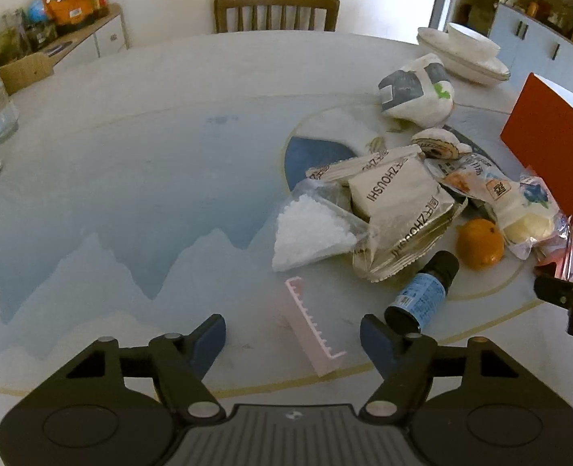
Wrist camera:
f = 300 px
(1) Find the depth of the small blue-labelled bottle at pixel (421,294). I need it in inches.
Solution: 6.0
(2) Find the depth of the pink ruler at pixel (314,325). I need it in inches.
Solution: 6.5
(3) Find the depth of point (374,41). I need it in inches.
Solution: 19.9
(4) Find the depth of point (196,159). I need it in inches.
Solution: 9.8
(5) Find the depth of point (157,74). I need it in inches.
Solution: 14.5
